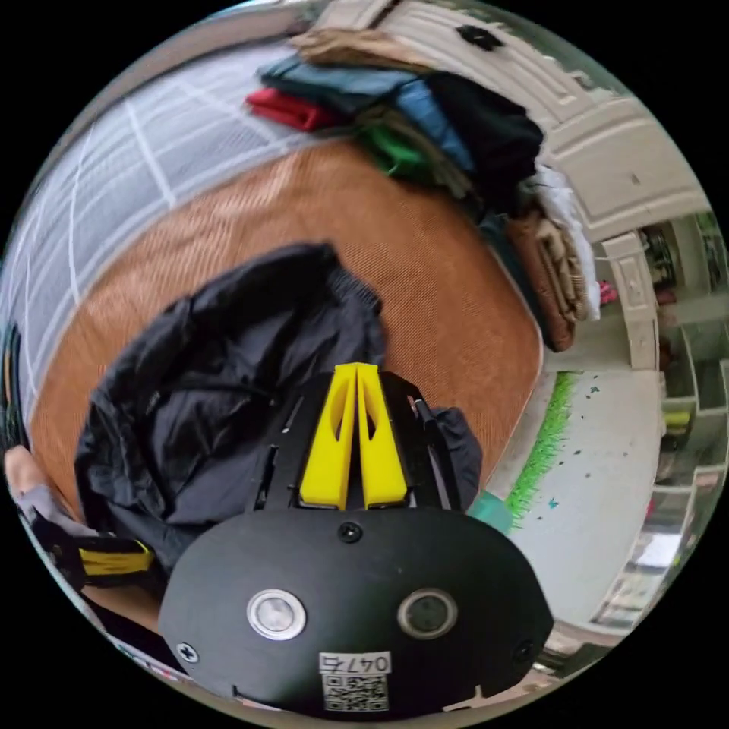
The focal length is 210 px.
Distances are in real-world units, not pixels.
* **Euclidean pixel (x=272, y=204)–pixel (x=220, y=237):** 0.088 meters
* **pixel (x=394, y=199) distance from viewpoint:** 0.303 meters
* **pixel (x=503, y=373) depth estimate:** 0.380 meters
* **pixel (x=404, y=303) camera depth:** 0.302 meters
